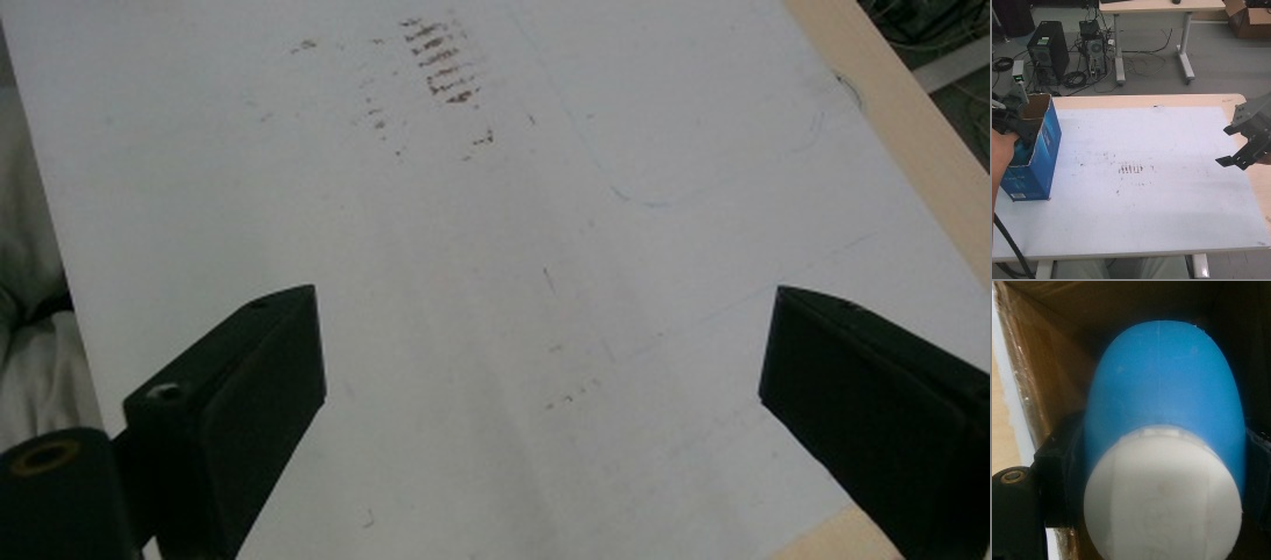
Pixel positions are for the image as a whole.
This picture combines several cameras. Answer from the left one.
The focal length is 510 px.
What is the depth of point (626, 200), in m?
0.315
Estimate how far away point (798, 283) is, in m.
0.311
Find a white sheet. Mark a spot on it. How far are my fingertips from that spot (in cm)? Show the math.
Where the fingertips would meet: at (534, 308), depth ≈ 11.2 cm
White sheet: at (491, 233), depth ≈ 29.8 cm
Forward = object depth - fingertip depth = 29.8 - 11.2 = 18.6 cm
Right of the fingertips ≈ -1.0 cm
Down from the fingertips ≈ -3.3 cm
Total distance = √(forward² + right² + down²) = √(18.6² + (-1.0)² + (-3.3)²) = 18.9 cm
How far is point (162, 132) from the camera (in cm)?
29.5
